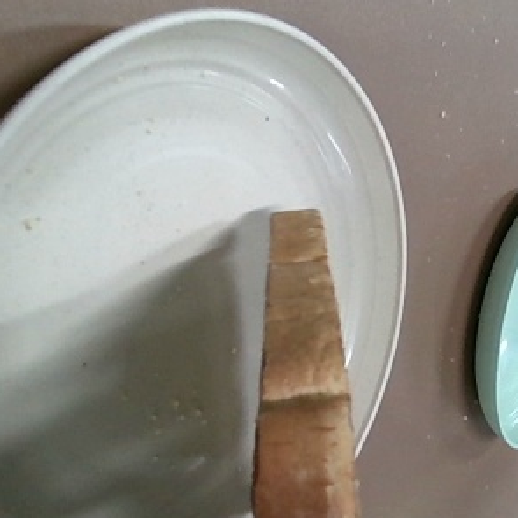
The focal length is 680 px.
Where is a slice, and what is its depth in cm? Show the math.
Pixel: (306, 402)
Endpoints: (255, 463), (355, 463)
Size in the image = 355 - 255 = 100 px
Physical size ≈ 1.8 cm
Depth = focal length · physical size / size in the image = 680 · 1.8 / 100 = 12.2 cm
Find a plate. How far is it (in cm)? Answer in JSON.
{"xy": [93, 315], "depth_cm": 19.5}
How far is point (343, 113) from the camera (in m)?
0.260
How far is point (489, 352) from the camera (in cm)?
44.0
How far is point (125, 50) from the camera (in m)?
0.174
